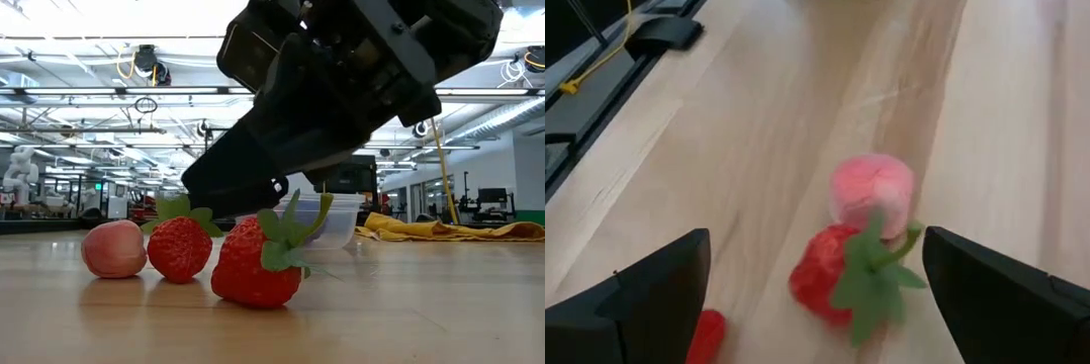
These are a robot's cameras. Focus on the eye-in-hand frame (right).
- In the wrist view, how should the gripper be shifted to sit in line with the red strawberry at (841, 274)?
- 0.3 inches right; 0.4 inches down
